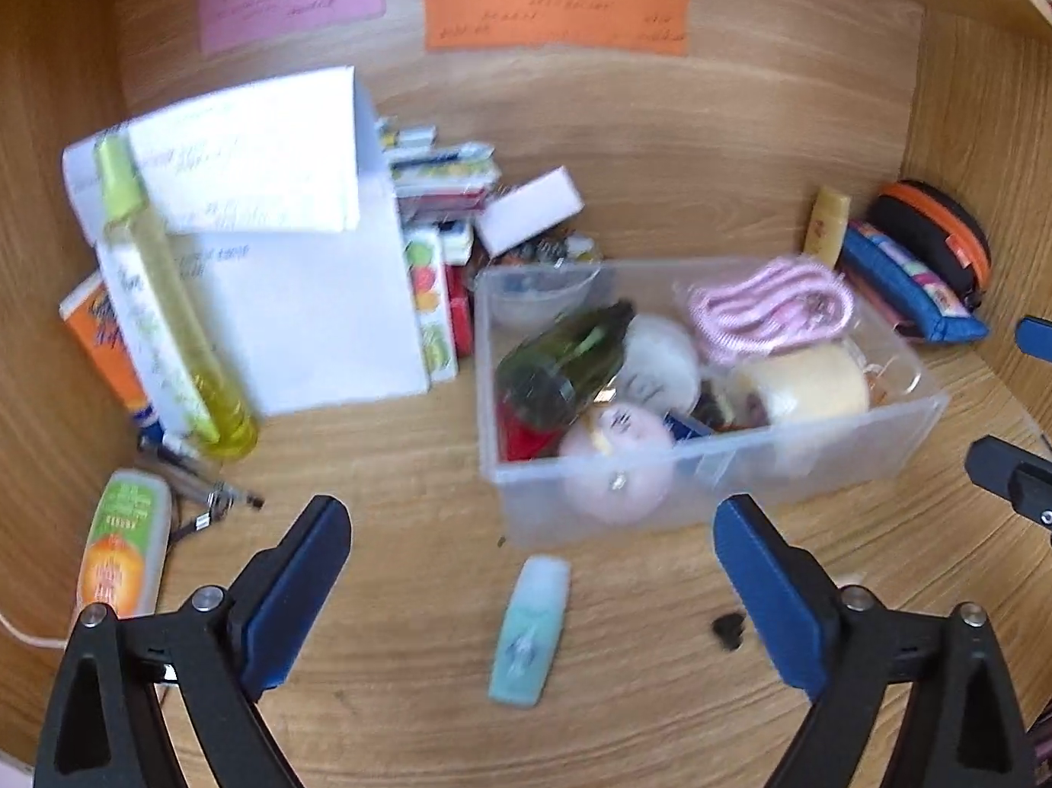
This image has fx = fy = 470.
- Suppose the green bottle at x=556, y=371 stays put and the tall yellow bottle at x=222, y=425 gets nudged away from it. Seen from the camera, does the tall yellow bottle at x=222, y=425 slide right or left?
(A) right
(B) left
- (B)
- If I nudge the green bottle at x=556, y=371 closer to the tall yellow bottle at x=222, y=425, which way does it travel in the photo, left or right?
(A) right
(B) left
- (B)
